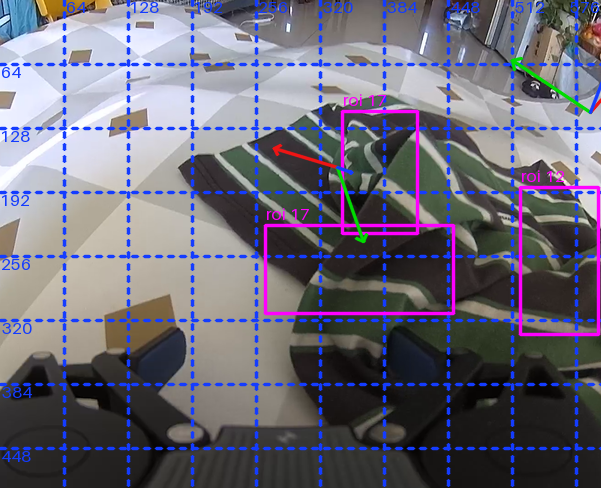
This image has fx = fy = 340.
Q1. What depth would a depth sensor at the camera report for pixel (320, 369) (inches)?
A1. 6.0 inches

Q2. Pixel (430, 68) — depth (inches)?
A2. 24.1 inches

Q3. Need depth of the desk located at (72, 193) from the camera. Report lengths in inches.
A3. 9.7 inches

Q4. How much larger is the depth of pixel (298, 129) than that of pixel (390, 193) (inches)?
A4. 6.2 inches

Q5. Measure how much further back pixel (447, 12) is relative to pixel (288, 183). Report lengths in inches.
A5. 96.6 inches

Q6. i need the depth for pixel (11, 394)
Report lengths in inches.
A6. 2.2 inches

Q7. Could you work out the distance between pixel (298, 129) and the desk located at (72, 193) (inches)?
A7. 8.6 inches

